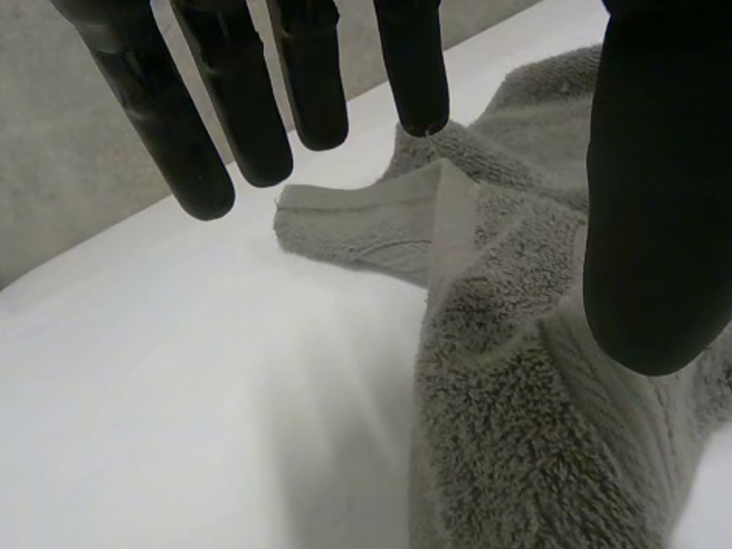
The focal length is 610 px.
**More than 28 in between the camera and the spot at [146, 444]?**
No

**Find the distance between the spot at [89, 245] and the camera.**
0.679 m

